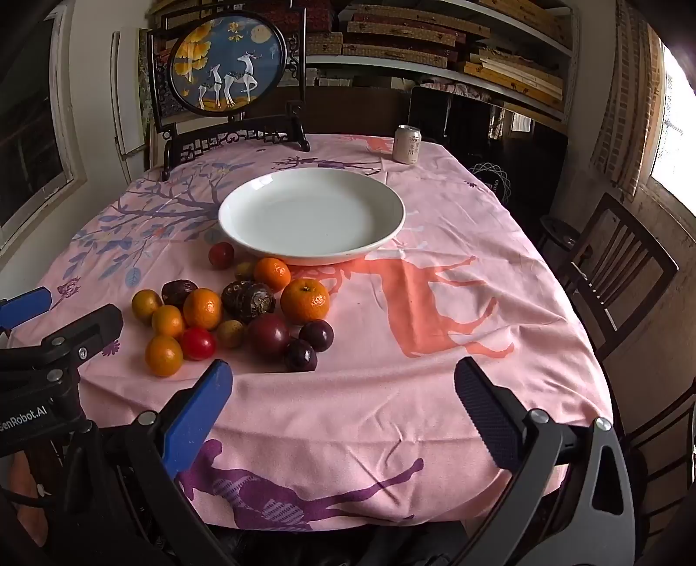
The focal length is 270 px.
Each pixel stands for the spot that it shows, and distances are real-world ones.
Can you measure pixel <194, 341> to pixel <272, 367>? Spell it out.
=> seven centimetres
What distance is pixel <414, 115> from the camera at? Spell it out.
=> one hundred seven centimetres
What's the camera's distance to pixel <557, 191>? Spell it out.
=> one hundred fourteen centimetres
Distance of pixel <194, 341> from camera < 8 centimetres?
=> no
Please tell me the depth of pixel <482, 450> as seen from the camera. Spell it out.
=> sixteen centimetres
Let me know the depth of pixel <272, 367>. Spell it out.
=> twenty-one centimetres
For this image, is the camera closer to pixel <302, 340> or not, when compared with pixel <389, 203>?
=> yes
